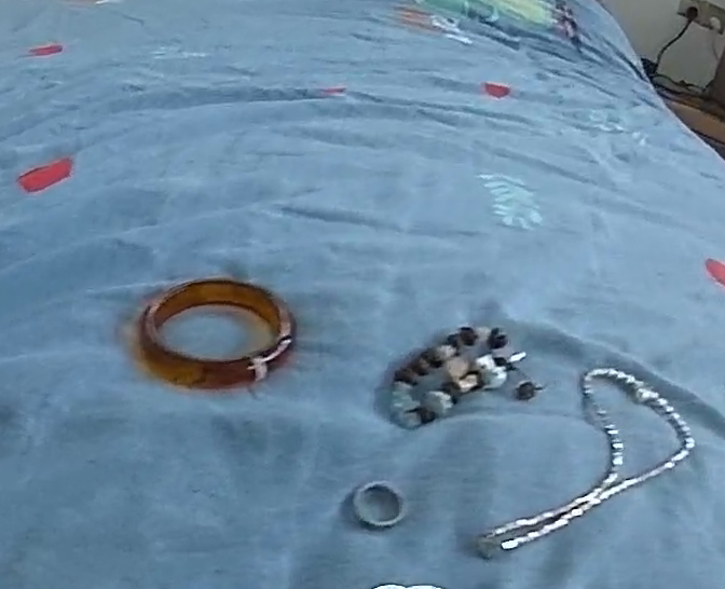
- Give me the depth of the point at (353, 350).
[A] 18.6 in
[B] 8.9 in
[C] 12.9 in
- C
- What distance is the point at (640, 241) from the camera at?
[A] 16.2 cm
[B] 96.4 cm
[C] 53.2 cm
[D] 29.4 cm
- C
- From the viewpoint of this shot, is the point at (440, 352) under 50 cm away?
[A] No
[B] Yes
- B
